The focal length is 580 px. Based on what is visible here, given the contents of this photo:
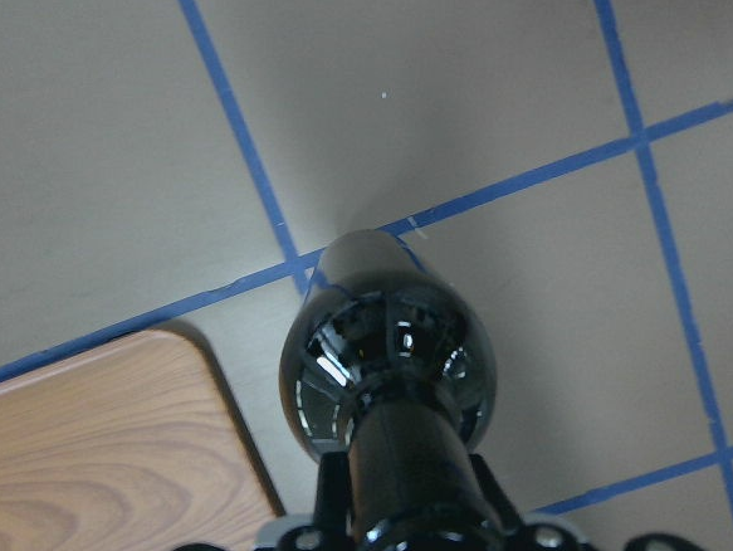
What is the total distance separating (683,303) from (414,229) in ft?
0.632

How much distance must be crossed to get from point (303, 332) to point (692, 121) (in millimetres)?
316

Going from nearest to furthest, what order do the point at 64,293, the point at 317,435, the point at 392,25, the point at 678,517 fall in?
the point at 317,435 → the point at 392,25 → the point at 64,293 → the point at 678,517

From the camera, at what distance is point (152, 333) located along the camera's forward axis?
403 mm

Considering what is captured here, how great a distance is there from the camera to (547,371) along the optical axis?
412 millimetres

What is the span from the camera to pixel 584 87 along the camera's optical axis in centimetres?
37.3

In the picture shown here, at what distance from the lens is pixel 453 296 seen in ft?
0.657

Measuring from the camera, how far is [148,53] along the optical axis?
0.368m

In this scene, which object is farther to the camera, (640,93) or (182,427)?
(182,427)

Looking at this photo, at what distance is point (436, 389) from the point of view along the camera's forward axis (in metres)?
0.174

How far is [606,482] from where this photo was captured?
1.410 feet

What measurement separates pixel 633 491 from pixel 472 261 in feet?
0.702

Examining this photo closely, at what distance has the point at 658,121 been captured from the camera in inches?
14.84

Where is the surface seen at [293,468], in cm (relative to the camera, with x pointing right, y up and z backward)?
(-5.4, -14.2, -42.8)

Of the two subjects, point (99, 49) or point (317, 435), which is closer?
point (317, 435)

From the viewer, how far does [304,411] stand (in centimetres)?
18.8

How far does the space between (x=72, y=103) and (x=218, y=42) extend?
0.104 meters

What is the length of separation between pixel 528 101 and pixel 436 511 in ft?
1.043

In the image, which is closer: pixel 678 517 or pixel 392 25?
pixel 392 25

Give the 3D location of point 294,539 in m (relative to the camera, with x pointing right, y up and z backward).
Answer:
(-0.014, -0.052, -0.114)

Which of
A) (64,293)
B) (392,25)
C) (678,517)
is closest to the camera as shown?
(392,25)

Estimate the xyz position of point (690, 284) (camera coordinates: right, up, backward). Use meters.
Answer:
(0.221, -0.006, -0.399)

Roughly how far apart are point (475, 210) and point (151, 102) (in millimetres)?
223
